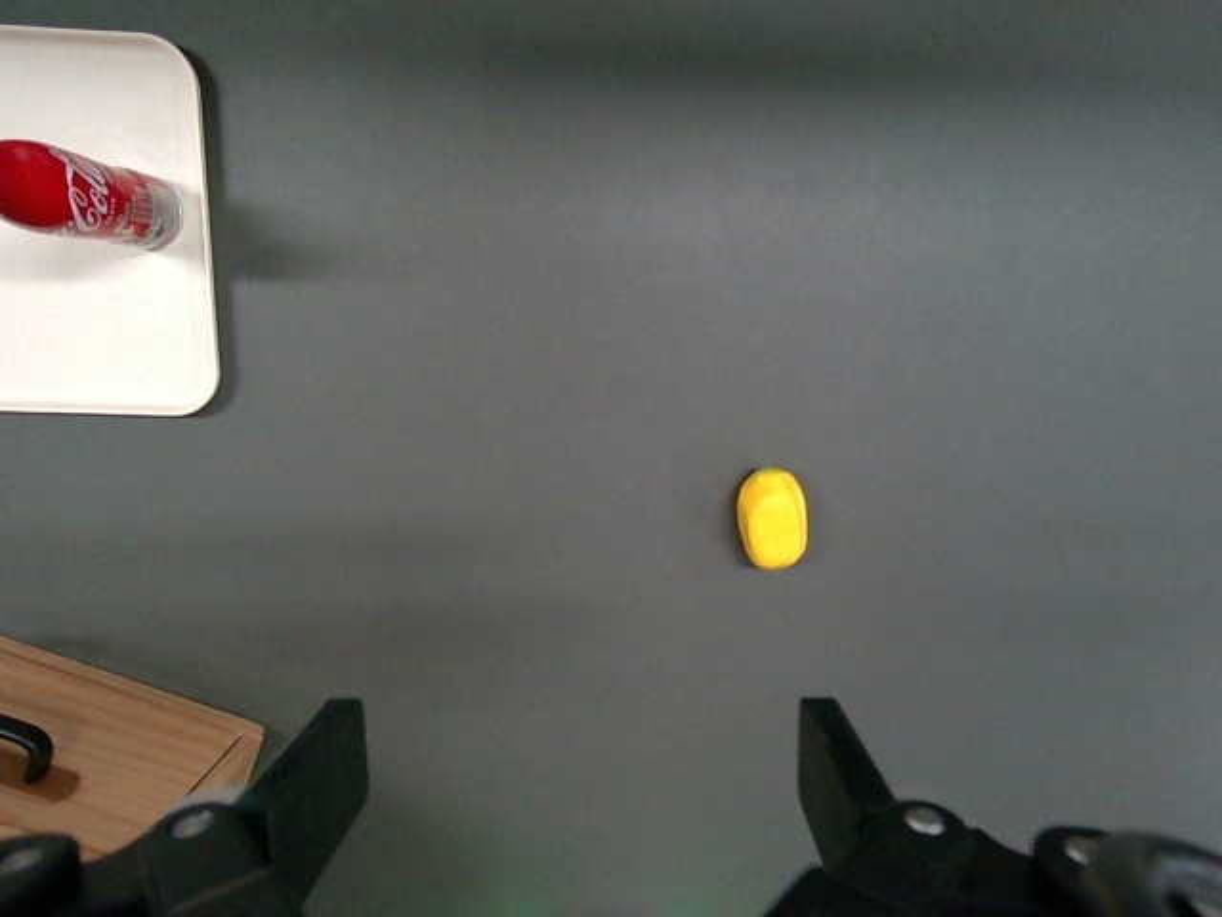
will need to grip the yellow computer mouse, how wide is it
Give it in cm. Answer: 5.1 centimeters
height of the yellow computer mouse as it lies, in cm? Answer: 4.3 centimeters
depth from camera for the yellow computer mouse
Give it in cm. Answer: 55.3 centimeters
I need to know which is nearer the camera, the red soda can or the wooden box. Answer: the red soda can
